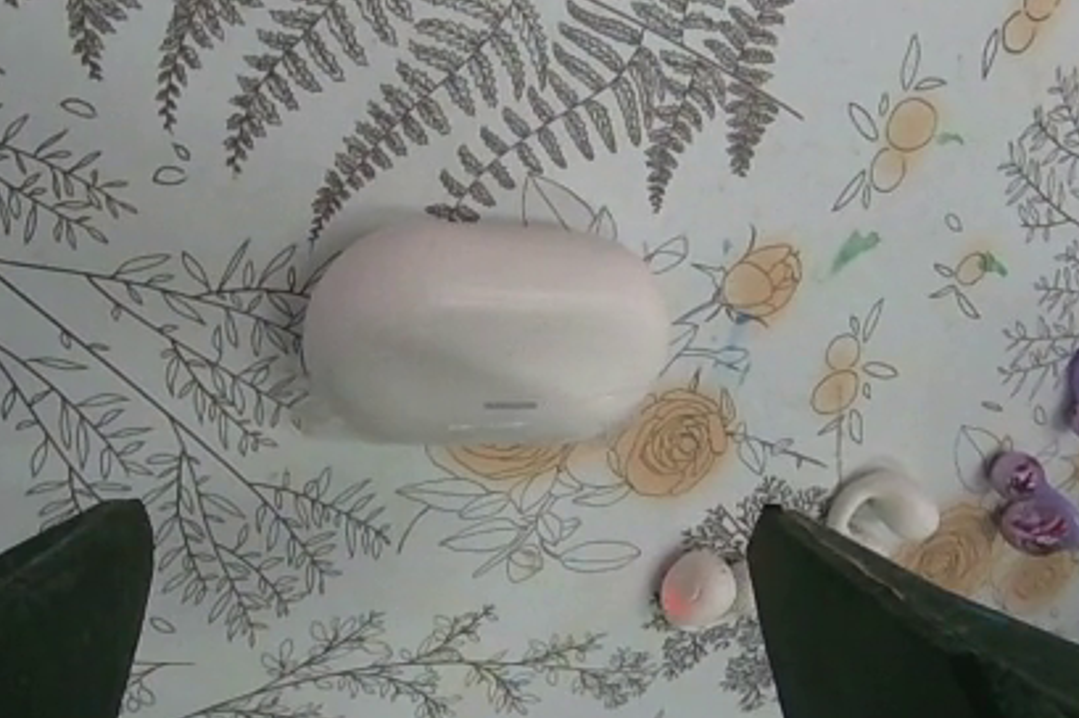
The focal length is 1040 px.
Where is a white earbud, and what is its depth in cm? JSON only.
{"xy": [882, 492], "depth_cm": 24.8}
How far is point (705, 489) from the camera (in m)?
0.238
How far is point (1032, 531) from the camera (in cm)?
27.1
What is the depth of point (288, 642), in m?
0.215
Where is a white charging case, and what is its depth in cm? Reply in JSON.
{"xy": [447, 333], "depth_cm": 16.9}
